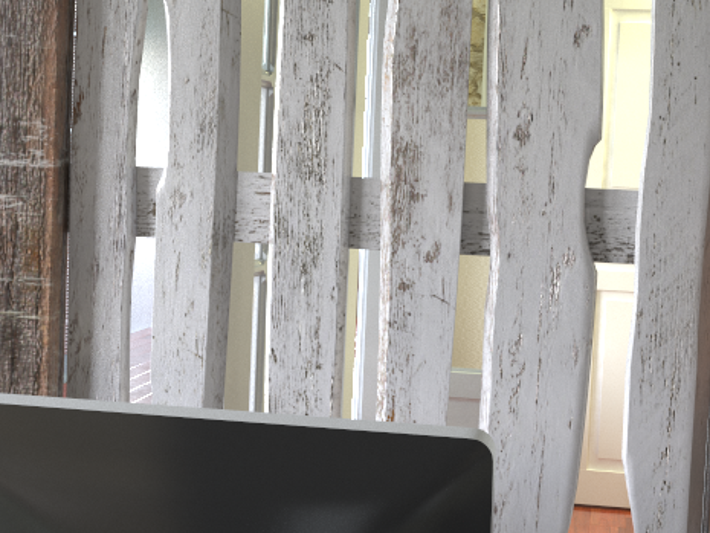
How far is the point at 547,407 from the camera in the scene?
2187 mm

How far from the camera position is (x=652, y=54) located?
83.3 inches

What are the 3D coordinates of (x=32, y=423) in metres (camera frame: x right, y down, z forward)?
(-0.26, 0.13, 1.11)

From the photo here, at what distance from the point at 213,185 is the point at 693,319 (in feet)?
2.69

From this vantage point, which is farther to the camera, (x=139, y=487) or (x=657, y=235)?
(x=657, y=235)

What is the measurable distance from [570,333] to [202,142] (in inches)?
27.0

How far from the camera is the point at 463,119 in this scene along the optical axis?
2.18 meters

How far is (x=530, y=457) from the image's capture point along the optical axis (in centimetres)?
220

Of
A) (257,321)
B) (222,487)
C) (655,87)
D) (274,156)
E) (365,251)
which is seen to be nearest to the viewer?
(222,487)

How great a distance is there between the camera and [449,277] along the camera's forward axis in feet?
7.22

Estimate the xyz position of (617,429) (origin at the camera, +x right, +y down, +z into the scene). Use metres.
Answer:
(1.10, 0.68, 5.63)

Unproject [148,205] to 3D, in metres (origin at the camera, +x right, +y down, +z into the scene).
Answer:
(-0.35, -0.10, 2.31)

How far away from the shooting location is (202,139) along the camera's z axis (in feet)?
7.44

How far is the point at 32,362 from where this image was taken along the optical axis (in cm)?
231

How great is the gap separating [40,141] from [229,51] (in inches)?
13.8

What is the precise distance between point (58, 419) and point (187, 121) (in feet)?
3.99

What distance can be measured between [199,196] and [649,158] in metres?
0.75

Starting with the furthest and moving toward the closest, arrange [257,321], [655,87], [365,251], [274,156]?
[365,251] > [257,321] > [274,156] > [655,87]

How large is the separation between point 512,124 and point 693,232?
34cm

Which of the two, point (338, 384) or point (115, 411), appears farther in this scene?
point (338, 384)

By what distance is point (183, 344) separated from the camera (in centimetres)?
230

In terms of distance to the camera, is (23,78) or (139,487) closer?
(139,487)

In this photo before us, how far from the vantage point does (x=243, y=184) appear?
89.7 inches
